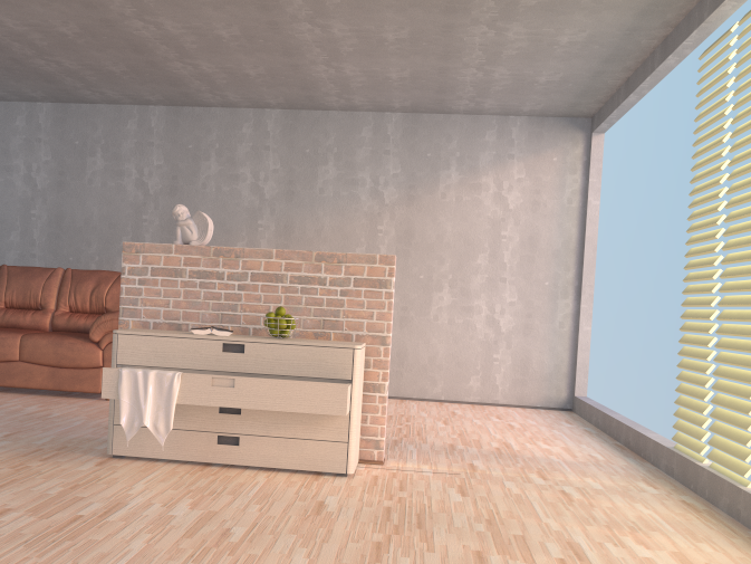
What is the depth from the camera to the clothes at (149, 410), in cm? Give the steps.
Opposite edges: (162, 369), (162, 448)
Actual size across the view: about 35.8 cm
Apparent size = 448 - 369 = 79 px
Focal length: about 990 px
Depth = focal length * actual size / apparent size = 990 * 35.8 / 79 = 448.6 cm
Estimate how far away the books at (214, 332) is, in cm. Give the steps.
Opposite edges: (189, 329), (233, 332)
Actual size across the view: about 21.1 cm
Apparent size = sqrt((233 - 189)^2 + (332 - 329)^2) = 44 px
Depth = focal length * actual size / apparent size = 990 * 21.1 / 44 = 474.8 cm
